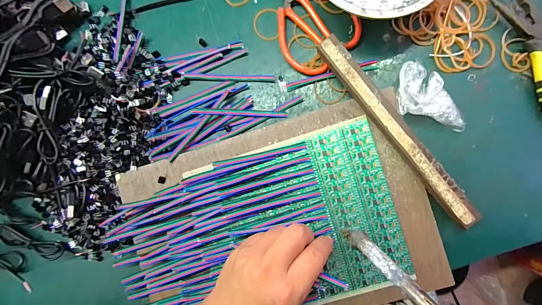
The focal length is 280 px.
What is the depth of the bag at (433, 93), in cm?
26.7
